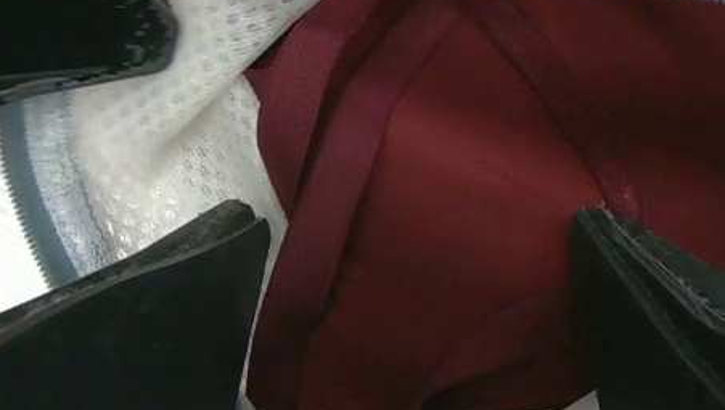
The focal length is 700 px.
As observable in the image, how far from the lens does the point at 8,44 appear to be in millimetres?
114

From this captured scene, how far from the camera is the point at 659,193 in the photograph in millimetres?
141

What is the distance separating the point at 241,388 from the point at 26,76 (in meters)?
0.072

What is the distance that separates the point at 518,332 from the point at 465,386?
16 millimetres

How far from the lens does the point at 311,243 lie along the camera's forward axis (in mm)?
145

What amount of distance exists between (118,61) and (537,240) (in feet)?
0.287

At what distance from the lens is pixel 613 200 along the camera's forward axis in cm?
14.1

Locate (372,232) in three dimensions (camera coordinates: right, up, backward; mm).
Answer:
(2, -5, -146)

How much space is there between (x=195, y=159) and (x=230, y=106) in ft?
0.044

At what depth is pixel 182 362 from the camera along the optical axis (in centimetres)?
11.0

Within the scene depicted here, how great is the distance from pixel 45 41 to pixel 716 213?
5.15 inches

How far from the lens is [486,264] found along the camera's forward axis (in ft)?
0.471

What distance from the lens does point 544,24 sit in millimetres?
140

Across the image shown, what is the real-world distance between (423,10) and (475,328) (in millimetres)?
67

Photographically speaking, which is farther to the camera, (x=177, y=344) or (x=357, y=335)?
(x=357, y=335)

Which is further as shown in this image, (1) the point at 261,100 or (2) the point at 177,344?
(1) the point at 261,100

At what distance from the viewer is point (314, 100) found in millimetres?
138

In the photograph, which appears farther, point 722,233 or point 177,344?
point 722,233

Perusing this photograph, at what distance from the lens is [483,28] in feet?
0.460

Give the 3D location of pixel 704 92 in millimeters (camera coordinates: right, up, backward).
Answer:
(71, 23, -137)

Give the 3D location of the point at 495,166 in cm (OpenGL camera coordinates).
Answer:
(2.7, 0.8, -14.1)
